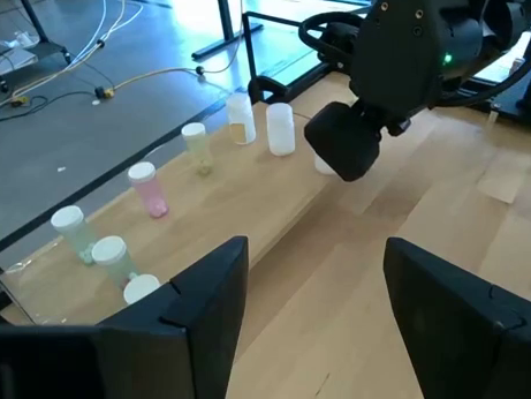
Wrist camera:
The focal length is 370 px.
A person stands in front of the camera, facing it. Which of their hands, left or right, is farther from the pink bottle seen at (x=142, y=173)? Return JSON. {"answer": "left"}
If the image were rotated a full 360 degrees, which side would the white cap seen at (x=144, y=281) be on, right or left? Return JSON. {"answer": "left"}
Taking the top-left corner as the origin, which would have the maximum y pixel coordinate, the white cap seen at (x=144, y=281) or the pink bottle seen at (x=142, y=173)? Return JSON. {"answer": "the white cap"}
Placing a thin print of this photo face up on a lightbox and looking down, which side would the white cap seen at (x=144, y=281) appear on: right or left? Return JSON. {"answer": "left"}
